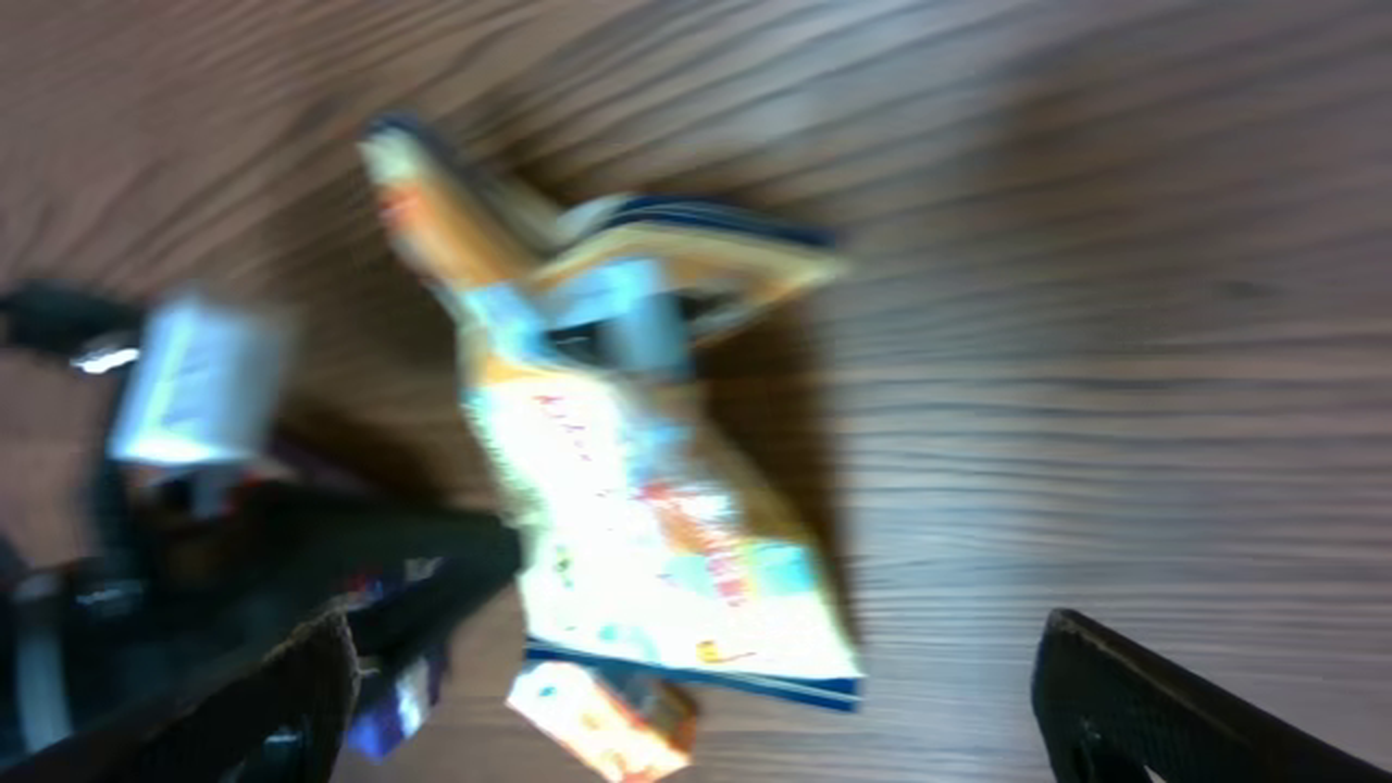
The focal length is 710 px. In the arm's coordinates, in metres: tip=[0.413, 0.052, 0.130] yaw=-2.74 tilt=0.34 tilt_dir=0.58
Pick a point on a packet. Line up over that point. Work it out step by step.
Packet: at (675, 583)
Spot straight below the gripper: (845, 302)
Gap right in the image ≈ -0.041 m
Gap up in the image ≈ -0.094 m
Image right, in the arm's axes = (cos(yaw), sin(yaw)) = (cos(-2.74), sin(-2.74)) = (-0.920, -0.391)
Image up, in the arm's axes = (-sin(yaw), cos(yaw)) = (0.391, -0.920)
Move = gap right × image right + gap up × image up = -0.041 × (-0.920, -0.391) + (-0.094) × (0.391, -0.920) = (0.001, 0.103) m
Goal = tip + move = (0.413, 0.052) + (0.001, 0.103) = (0.414, 0.155) m
Distance to move = √(0.001² + 0.103²) = 0.103 m
Already lined up (within 0.02 m)? 0.103 ≥ 0.02, so no
